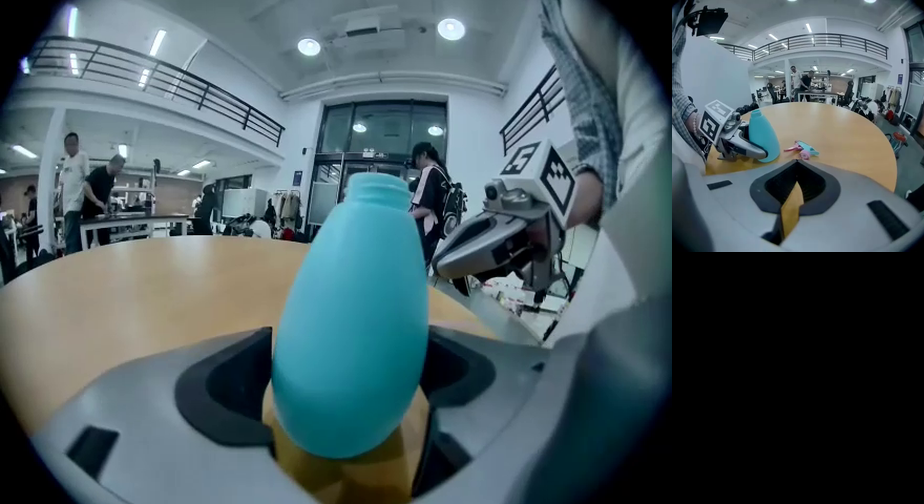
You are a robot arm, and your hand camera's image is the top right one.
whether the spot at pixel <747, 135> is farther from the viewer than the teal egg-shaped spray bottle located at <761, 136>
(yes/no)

Yes

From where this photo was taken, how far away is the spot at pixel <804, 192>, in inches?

It's roughly 3.5 inches from the lens.

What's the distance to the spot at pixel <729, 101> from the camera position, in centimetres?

The spot at pixel <729, 101> sits about 191.0 centimetres away.

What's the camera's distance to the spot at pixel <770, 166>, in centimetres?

8.0 centimetres or so.

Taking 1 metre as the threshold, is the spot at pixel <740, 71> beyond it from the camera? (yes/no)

Yes

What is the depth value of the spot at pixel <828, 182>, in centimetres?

About 5.3 centimetres from the camera.

